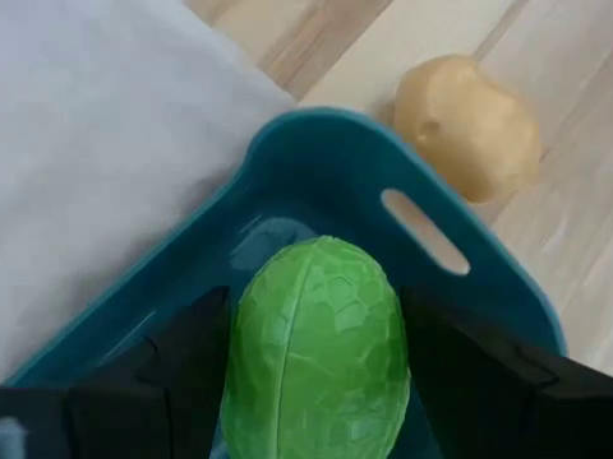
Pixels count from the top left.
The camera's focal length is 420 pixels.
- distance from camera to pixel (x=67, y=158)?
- About 4.7 inches
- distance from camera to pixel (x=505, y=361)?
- About 2.6 inches
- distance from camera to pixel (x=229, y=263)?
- About 5.4 inches
